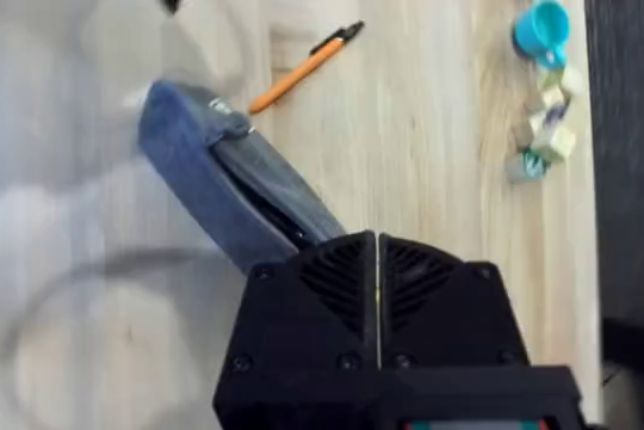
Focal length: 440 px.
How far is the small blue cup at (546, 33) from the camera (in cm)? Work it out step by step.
Actual span: about 6.0 cm
Opposite edges: (514, 30), (566, 36)
Span in pixels = sqrt((566 - 514)^2 + (36 - 30)^2) = 52 px
Depth = focal length * actual span / span in pixels = 440 * 6.0 / 52 = 50.8 cm
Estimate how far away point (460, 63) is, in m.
0.48
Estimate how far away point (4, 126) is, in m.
0.32
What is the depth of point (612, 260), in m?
1.82
